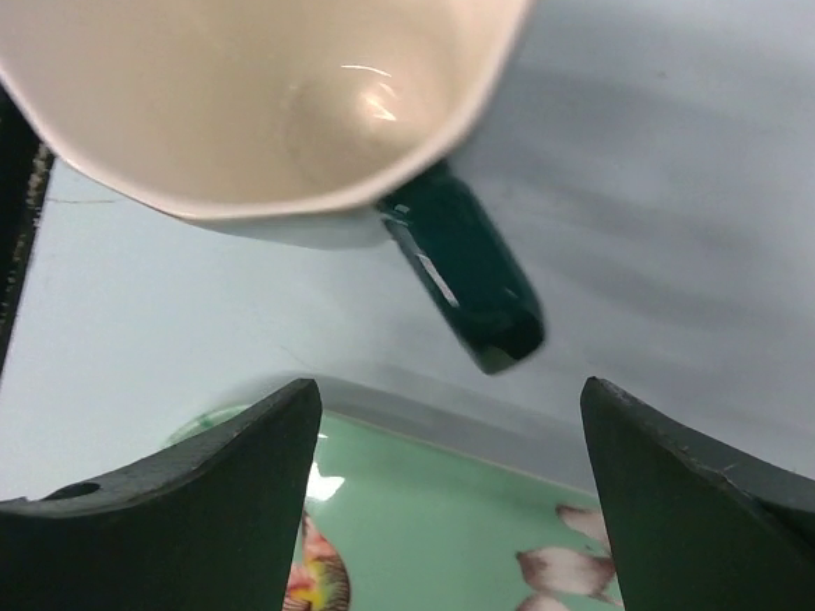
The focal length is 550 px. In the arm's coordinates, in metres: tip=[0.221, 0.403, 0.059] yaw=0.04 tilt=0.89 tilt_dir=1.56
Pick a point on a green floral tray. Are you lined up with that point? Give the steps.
Green floral tray: at (436, 555)
Where the gripper would land if lowered straight down: (443, 377)
Offset right in the image ≈ -0.002 m
Offset up in the image ≈ -0.062 m
Image right, in the arm's axes = (cos(yaw), sin(yaw)) = (cos(0.04), sin(0.04)) = (0.999, 0.040)
Image up, in the arm's axes = (-sin(yaw), cos(yaw)) = (-0.040, 0.999)
Move = offset right × image right + offset up × image up = -0.002 × (0.999, 0.040) + (-0.062) × (-0.040, 0.999) = (0.000, -0.062) m
Target = tip + move = (0.221, 0.403) + (0.000, -0.062) = (0.221, 0.341) m
Length of the move = √(0.000² + (-0.062)²) = 0.062 m
Lined up (within 0.02 m)? 0.062 ≥ 0.02, so no
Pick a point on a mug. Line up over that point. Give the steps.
Mug: at (318, 102)
Where the gripper would land if lowered straight down: (443, 377)
Offset right in the image ≈ -0.042 m
Offset up in the image ≈ 0.096 m
Image right, in the arm's axes = (cos(yaw), sin(yaw)) = (cos(0.04), sin(0.04)) = (0.999, 0.040)
Image up, in the arm's axes = (-sin(yaw), cos(yaw)) = (-0.040, 0.999)
Move = offset right × image right + offset up × image up = -0.042 × (0.999, 0.040) + 0.096 × (-0.040, 0.999) = (-0.046, 0.094) m
Target = tip + move = (0.221, 0.403) + (-0.046, 0.094) = (0.175, 0.497) m
Length of the move = √((-0.046)² + 0.094²) = 0.105 m
Lined up before moving (within 0.02 m)? 0.105 ≥ 0.02, so no
